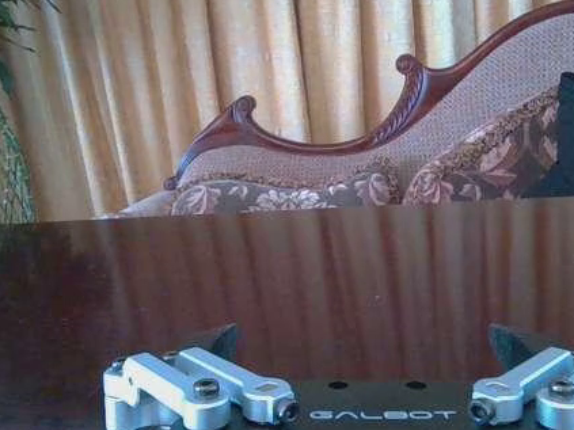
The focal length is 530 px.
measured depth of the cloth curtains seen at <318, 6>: 2.2 m
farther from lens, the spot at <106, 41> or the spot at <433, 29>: the spot at <106, 41>
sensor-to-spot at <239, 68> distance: 2.4 m
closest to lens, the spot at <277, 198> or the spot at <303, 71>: the spot at <277, 198>
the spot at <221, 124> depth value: 1.9 m
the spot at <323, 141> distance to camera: 2.4 m
